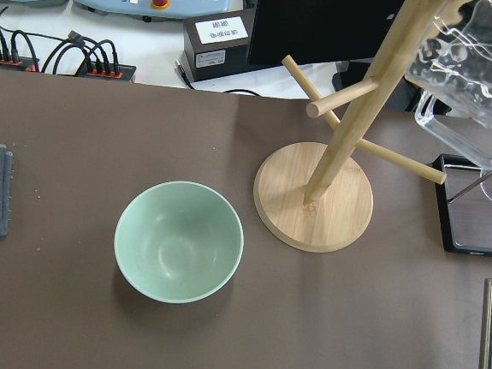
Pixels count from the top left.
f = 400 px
From the lens, the green bowl is about 45.9 cm away.
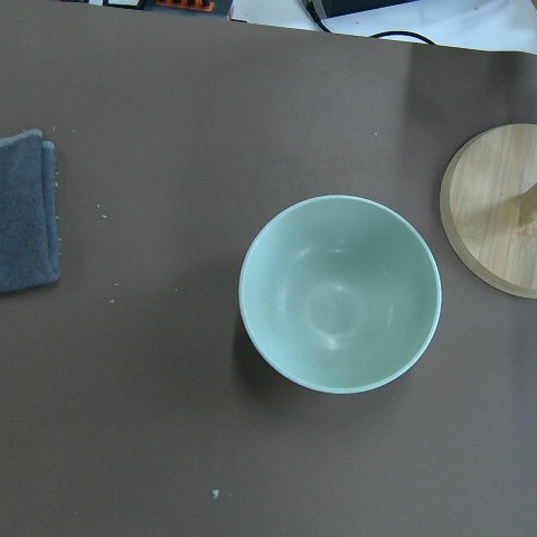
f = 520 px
From the lens, the pale green bowl is about 38.9 cm away.
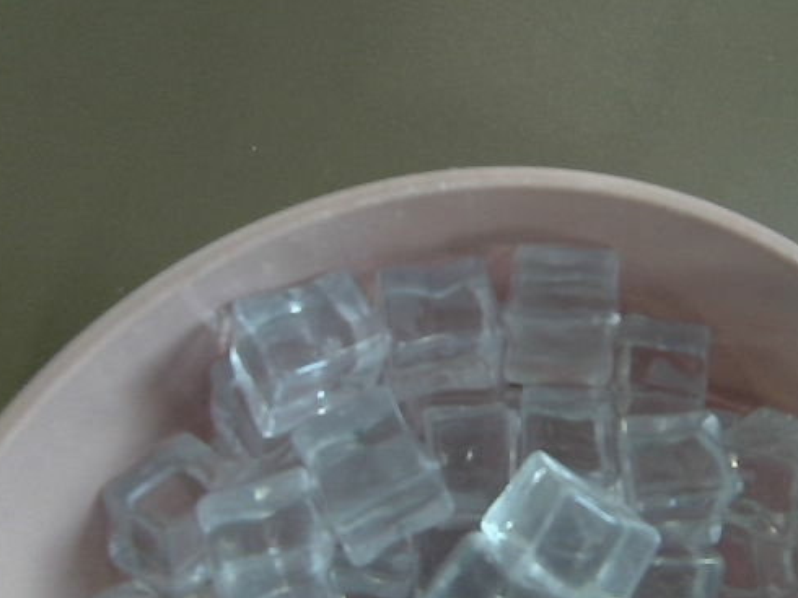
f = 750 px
From the lens, the ice at <565, 540> is about 15.4 cm away.
